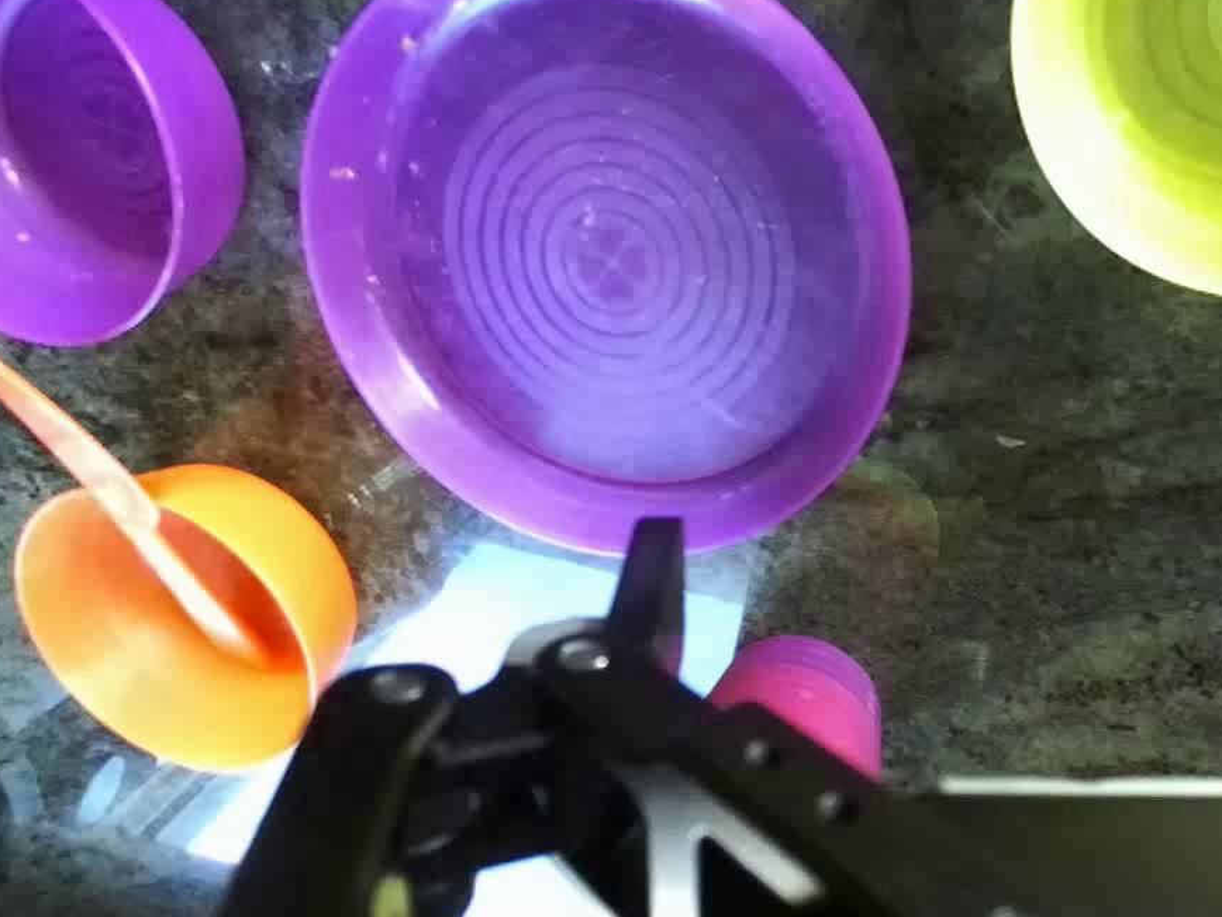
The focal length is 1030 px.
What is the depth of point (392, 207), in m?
0.324
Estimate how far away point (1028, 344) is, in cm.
29.8
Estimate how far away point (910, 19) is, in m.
0.269
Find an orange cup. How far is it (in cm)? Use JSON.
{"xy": [203, 706], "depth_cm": 40.7}
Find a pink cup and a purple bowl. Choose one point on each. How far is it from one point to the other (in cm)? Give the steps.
Pink cup: at (791, 674), depth ≈ 33.4 cm
Purple bowl: at (604, 195), depth ≈ 30.5 cm
Offset across the image ≈ 15.8 cm
Depth offset = 33.4 − 30.5 = 2.9 cm
Distance = √(offset across the image² + depth offset²) = √(15.8² + 2.9²) = 16.1 cm
